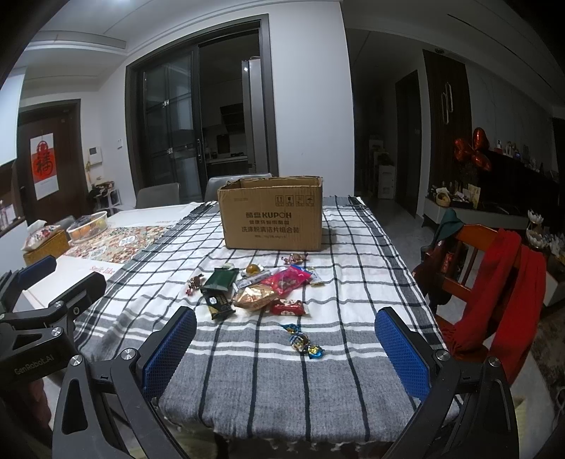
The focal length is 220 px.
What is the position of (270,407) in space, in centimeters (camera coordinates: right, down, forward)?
(-1.7, 18.1, 18.8)

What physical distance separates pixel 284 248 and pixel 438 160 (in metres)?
2.54

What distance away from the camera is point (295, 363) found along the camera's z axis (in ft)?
0.80

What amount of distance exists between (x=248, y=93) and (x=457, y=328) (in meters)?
2.10

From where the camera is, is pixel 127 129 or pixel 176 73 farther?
pixel 127 129

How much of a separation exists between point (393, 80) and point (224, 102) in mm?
3002

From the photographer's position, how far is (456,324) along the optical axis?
1.443 ft

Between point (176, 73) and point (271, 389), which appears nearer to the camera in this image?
point (271, 389)

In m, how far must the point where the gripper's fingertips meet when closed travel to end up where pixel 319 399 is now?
0.16

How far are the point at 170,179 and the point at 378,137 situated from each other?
3.40 meters

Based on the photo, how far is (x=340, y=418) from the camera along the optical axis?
0.17 meters

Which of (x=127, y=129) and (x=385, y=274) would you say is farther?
(x=127, y=129)

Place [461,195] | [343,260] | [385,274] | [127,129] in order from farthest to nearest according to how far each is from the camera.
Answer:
[461,195] → [127,129] → [343,260] → [385,274]

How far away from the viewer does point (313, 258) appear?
0.47 meters

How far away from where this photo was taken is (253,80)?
148.1 cm

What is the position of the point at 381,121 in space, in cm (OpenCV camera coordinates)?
(168.9, -215.2, 316.0)

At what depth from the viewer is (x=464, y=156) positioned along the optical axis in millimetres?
1774

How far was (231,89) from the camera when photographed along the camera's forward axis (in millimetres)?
3092

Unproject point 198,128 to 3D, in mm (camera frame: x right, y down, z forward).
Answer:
(-781, -1020, 1638)

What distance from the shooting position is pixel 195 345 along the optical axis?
270 mm

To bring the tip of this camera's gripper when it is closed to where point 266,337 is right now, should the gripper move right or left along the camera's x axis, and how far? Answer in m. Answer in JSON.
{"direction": "left", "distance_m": 0.028}

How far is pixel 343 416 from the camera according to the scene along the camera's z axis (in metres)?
0.17

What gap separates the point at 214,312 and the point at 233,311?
31 millimetres

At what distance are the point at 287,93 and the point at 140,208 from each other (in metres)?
1.31

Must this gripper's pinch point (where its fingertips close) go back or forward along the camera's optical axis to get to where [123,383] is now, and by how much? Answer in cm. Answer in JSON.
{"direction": "back", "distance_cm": 8.3}

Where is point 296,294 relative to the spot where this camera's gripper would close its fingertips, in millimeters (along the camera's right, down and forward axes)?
(18, 52, 240)

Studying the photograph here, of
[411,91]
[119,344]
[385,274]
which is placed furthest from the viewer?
[411,91]
